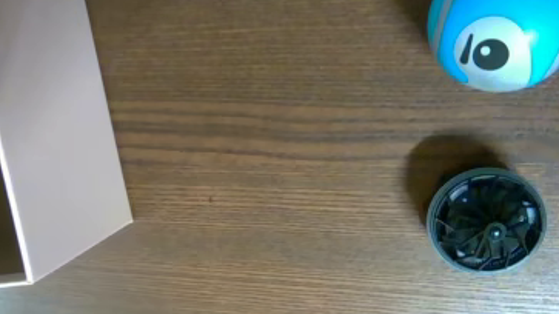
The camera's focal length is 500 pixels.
the point at (390, 307) z-depth (cm): 28.1
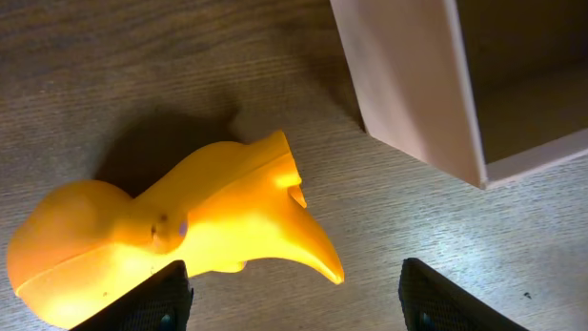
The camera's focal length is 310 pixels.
the point at (238, 309) z-depth (cm): 21.1
